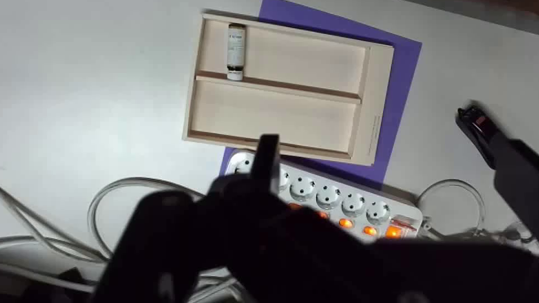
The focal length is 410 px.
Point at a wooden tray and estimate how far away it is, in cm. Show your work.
Pixel: (308, 96)
Edge pixels: (190, 75), (383, 106)
Size in the image = √((383 - 190)² + (106 - 75)²) = 195 px
Real size ≈ 29.2 cm
Distance from the camera = focal length × real size / size in the image = 410 × 29.2 / 195 = 61.4 cm
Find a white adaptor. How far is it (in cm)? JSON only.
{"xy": [372, 215], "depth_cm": 63.8}
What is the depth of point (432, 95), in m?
0.657
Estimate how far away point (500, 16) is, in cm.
66.1
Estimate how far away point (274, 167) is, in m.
0.134
